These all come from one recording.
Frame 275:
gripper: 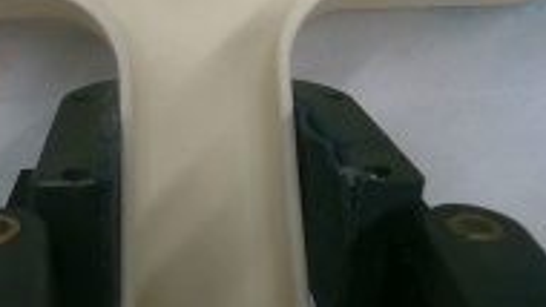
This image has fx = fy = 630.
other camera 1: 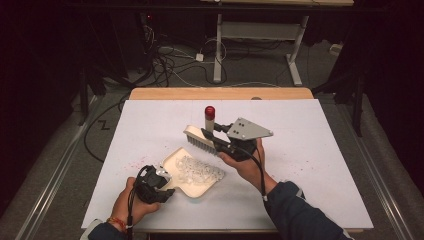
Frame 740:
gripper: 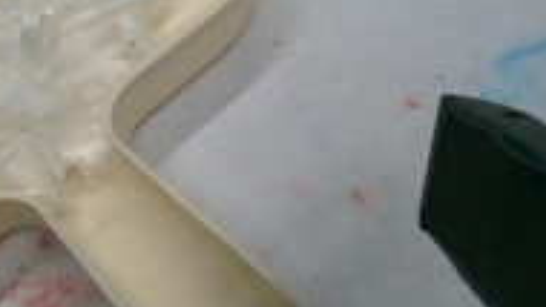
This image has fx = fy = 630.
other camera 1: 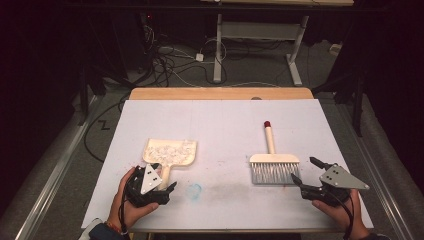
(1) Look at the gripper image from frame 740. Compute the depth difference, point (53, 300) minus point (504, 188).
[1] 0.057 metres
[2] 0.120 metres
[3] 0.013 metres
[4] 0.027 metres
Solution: [1] 0.057 metres
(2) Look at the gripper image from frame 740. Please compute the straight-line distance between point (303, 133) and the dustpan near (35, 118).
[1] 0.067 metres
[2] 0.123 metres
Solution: [1] 0.067 metres
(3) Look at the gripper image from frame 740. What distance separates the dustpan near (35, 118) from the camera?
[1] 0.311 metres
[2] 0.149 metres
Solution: [2] 0.149 metres
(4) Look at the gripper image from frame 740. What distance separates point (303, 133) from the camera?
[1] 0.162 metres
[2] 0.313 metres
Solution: [1] 0.162 metres
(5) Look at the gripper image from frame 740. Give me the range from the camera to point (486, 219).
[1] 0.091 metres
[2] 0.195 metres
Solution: [1] 0.091 metres
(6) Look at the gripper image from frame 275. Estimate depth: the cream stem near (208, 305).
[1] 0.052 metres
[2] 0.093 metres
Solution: [2] 0.093 metres
